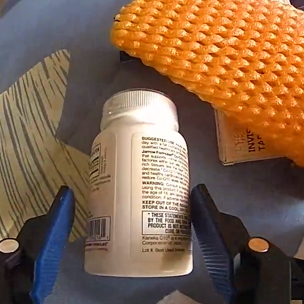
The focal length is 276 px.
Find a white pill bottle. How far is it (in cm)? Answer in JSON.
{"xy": [140, 144], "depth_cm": 11.3}
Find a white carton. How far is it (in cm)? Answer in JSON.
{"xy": [238, 144], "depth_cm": 13.7}
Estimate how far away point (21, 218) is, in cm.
15.2
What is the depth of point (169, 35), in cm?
11.9
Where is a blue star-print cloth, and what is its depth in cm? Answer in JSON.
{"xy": [65, 33], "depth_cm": 22.4}
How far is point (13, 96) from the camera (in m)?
0.200
